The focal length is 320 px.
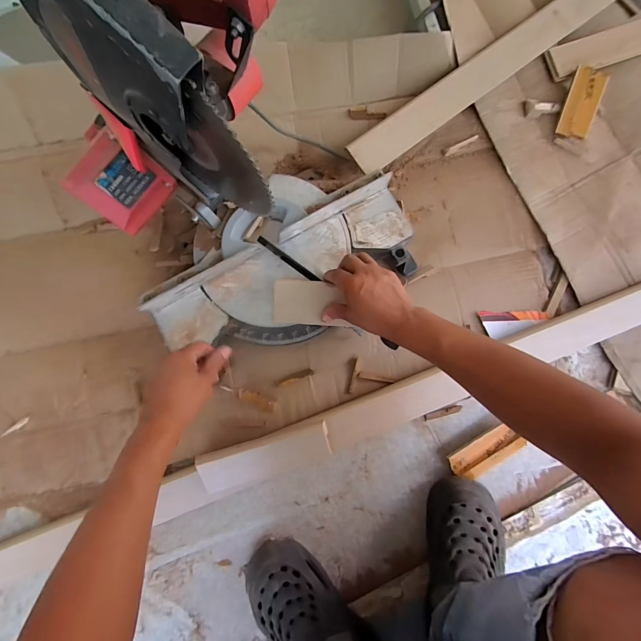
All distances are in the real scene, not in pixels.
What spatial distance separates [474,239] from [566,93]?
1.019 feet

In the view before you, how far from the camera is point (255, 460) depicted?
1.799 feet

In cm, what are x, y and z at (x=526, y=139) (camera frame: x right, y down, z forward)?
(38.9, -34.1, 59.9)

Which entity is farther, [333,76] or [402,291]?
[333,76]

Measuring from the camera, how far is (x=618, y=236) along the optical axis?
0.59m

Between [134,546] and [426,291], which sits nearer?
[134,546]

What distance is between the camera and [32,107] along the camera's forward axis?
49.6 cm

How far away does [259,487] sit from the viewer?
55.9 cm

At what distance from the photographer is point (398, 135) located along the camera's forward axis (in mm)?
562

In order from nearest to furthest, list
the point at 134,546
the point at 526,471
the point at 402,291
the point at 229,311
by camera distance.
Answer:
the point at 134,546, the point at 402,291, the point at 229,311, the point at 526,471

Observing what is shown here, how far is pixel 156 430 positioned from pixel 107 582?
0.13 metres

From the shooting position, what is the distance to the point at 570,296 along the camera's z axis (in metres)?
0.59

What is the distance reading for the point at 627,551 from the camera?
228 millimetres

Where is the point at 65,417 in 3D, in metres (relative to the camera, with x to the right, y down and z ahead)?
(-0.440, 0.167, 0.548)

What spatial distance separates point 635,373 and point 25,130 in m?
1.13

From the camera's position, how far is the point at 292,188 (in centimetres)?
52.9

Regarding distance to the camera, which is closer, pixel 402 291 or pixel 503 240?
pixel 402 291

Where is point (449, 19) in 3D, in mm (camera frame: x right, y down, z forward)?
(228, -533, 562)

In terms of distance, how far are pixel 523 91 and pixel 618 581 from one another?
73.2cm

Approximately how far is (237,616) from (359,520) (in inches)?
10.01

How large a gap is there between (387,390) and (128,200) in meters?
0.49

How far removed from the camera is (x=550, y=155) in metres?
0.60

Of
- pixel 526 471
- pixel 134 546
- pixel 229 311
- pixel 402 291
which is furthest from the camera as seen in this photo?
pixel 526 471
